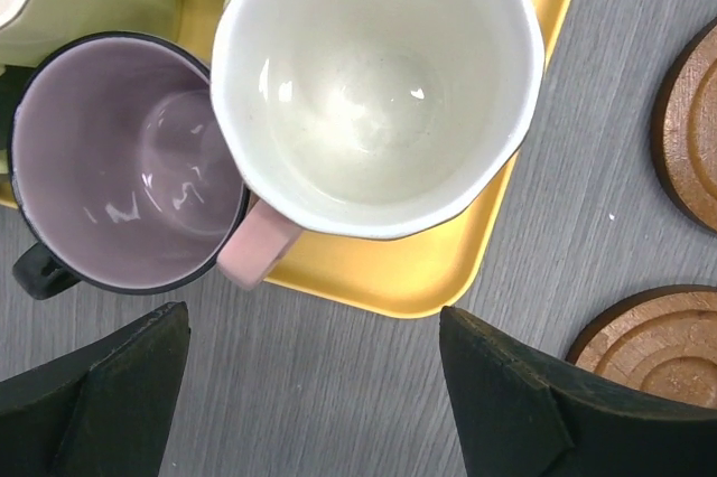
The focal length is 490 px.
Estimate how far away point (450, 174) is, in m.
0.13
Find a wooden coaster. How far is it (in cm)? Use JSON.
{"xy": [689, 344], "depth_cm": 22.7}
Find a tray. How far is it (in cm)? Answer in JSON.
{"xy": [399, 278], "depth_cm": 24.6}
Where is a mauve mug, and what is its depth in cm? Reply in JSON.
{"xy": [131, 194], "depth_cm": 24.0}
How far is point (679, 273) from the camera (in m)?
0.23
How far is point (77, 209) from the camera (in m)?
0.19
